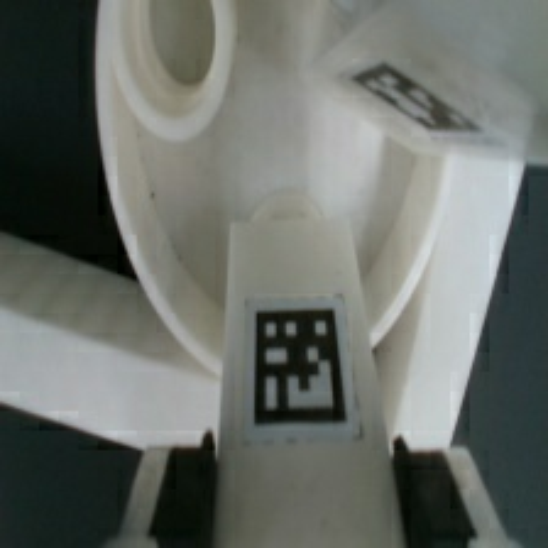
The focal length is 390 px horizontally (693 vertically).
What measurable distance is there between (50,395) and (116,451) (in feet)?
0.150

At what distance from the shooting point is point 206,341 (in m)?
0.128

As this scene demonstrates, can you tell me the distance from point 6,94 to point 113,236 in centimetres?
4.5

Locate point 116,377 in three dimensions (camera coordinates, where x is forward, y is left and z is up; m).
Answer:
(0.127, 0.053, -0.020)

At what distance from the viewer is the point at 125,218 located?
11.4 cm

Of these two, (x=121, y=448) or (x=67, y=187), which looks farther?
(x=121, y=448)

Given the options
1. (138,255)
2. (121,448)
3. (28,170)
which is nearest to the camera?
(138,255)

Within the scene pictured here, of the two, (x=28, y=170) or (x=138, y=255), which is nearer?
(x=138, y=255)

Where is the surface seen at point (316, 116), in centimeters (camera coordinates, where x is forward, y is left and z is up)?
(13.1, -1.3, 2.9)

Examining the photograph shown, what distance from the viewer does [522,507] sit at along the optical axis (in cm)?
17.6

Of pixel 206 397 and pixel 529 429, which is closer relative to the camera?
pixel 206 397

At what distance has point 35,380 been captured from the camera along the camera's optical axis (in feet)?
0.410

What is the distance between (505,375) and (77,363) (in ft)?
0.537

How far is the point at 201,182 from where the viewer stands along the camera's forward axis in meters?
0.134

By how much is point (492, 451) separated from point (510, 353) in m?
0.027

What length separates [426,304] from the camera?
4.84 inches

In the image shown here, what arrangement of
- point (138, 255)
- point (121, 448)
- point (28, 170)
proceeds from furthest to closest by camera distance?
point (121, 448)
point (28, 170)
point (138, 255)

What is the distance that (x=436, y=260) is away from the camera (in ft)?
0.393

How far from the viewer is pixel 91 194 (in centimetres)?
14.3

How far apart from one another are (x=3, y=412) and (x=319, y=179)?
0.465 feet

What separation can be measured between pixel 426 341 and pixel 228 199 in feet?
0.235

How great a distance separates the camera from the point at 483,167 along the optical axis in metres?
0.114

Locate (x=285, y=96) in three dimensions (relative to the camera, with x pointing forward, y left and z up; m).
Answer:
(0.130, -0.002, 0.033)
